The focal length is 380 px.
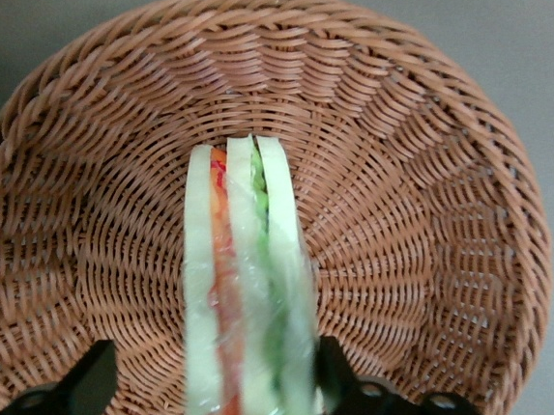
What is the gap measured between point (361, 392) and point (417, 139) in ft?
0.434

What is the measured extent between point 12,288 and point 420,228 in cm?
22.6

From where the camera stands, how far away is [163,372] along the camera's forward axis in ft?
0.758

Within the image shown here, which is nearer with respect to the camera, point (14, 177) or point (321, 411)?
point (321, 411)

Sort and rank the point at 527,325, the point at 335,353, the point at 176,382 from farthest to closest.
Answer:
1. the point at 176,382
2. the point at 527,325
3. the point at 335,353

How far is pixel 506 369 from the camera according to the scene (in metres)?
0.189

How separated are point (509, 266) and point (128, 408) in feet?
0.770

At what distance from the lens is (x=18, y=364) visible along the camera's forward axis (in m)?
0.195

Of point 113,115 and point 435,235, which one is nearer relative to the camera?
point 113,115

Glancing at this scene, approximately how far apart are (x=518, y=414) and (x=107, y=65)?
0.340m

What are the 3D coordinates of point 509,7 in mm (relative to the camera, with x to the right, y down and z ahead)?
(130, -112, 215)

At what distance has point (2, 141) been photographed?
0.166m

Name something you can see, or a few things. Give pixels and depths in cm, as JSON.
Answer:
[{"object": "basket", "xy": [422, 179], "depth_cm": 20.9}, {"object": "sandwich", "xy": [240, 236], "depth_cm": 15.6}]

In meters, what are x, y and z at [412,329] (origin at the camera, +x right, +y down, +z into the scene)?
(0.084, 0.076, 0.231)

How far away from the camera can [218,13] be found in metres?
0.159

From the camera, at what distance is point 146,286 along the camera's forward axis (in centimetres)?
22.0

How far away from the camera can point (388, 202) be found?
21.6cm

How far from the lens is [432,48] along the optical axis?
6.43 inches
